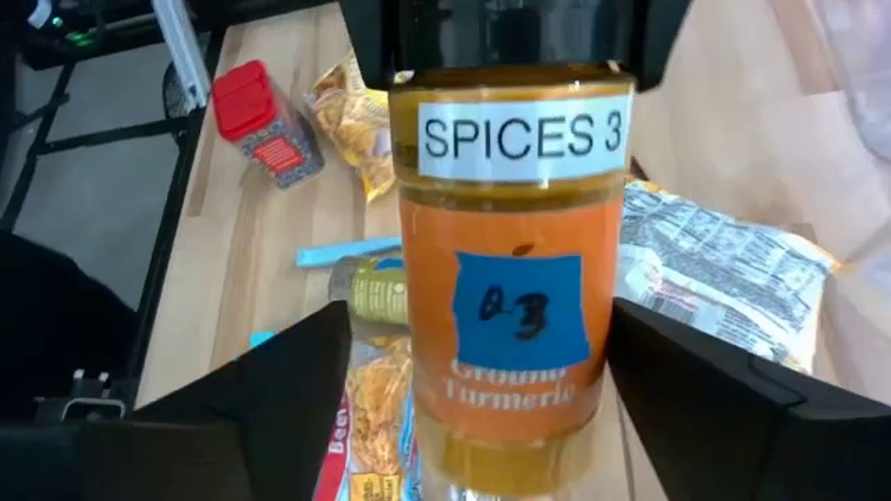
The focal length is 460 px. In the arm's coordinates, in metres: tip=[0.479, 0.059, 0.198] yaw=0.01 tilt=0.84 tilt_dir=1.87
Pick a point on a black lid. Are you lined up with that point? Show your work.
Black lid: pixel (419, 35)
Where the gripper would land, going straight down: (487, 324)
Gap right in the picture ≈ 0.002 m
Gap up in the picture ≈ 0.036 m
Picture right, in the arm's axes = (cos(yaw), sin(yaw)) = (cos(0.01), sin(0.01)) = (1.000, 0.010)
Picture up, in the arm's axes = (-sin(yaw), cos(yaw)) = (-0.010, 1.000)
Move = gap right × picture right + gap up × picture up = 0.002 × (1.000, 0.010) + 0.036 × (-0.010, 1.000) = (0.002, 0.036) m
New position = tip + move = (0.479, 0.059) + (0.002, 0.036) = (0.481, 0.095) m
Length of the move = √(0.002² + 0.036²) = 0.036 m
Lined up (within 0.02 m)? 0.036 ≥ 0.02, so no
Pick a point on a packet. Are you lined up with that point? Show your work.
Packet: pixel (348, 106)
Where the gripper would land, going straight down: (487, 324)
Gap right in the picture ≈ -0.135 m
Gap up in the picture ≈ 0.224 m
Picture right, in the arm's axes = (cos(yaw), sin(yaw)) = (cos(0.01), sin(0.01)) = (1.000, 0.010)
Picture up, in the arm's axes = (-sin(yaw), cos(yaw)) = (-0.010, 1.000)
Move = gap right × picture right + gap up × picture up = -0.135 × (1.000, 0.010) + 0.224 × (-0.010, 1.000) = (-0.137, 0.223) m
New position = tip + move = (0.479, 0.059) + (-0.137, 0.223) = (0.342, 0.282) m
Length of the move = √((-0.137)² + 0.223²) = 0.262 m
Lined up (within 0.02 m)? 0.262 ≥ 0.02, so no
